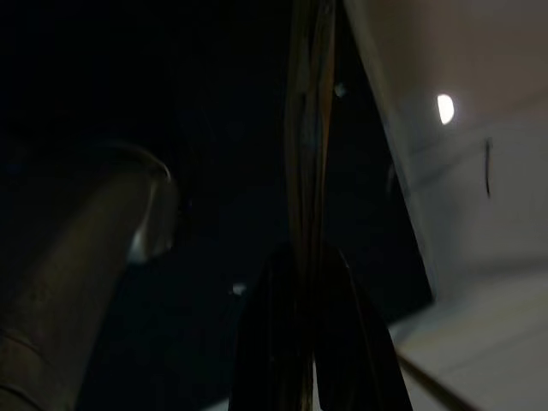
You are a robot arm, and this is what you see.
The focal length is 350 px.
1. What is the distance between the camera and the point at x=372, y=35?
0.525m.
2. Which object has the greater depth, the point at x=387, y=75 or the point at x=309, y=247?
The point at x=387, y=75.
3. Can you measure the point at x=324, y=257 to the point at x=403, y=153?
0.540m.
4. Tell me if the point at x=324, y=257 is nearer to the camera than 0.039m. True or false?
False.
5. Determine the distance from the point at x=372, y=35 to the point at x=309, y=247.
0.530m.
